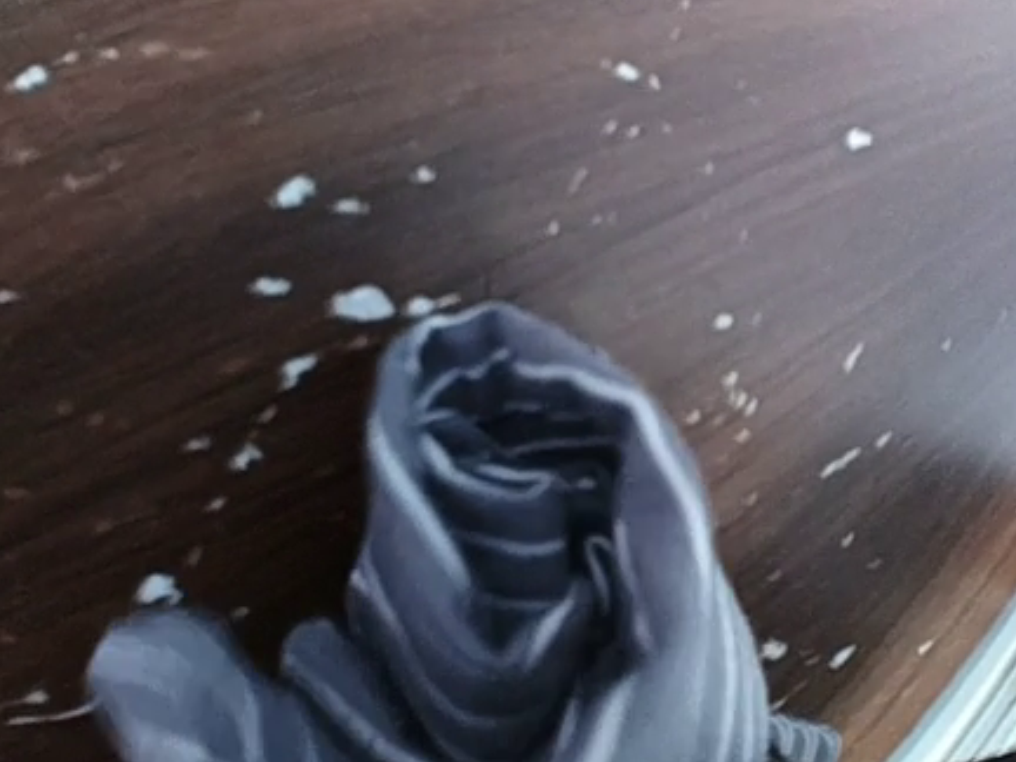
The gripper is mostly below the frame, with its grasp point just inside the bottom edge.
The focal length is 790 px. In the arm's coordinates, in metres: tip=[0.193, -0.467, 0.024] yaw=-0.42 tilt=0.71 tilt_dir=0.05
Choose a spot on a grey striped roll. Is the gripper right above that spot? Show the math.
Grey striped roll: at (532, 716)
Where the gripper would land: (537, 760)
Gap right in the picture ~ -0.008 m
Gap up in the picture ~ 0.016 m
Picture right, in the arm's axes = (cos(yaw), sin(yaw)) = (cos(-0.42), sin(-0.42)) = (0.913, -0.408)
Picture up, in the arm's axes = (-sin(yaw), cos(yaw)) = (0.408, 0.913)
Move = gap right * picture right + gap up * picture up = -0.008 * (0.913, -0.408) + 0.016 * (0.408, 0.913) = (-0.001, 0.018) m
New position = tip + move = (0.193, -0.467) + (-0.001, 0.018) = (0.192, -0.449) m
Distance to move = sqrt((-0.001)**2 + 0.018**2) = 0.018 m
Lined up (within 0.02 m)? 0.018 < 0.02, so yes
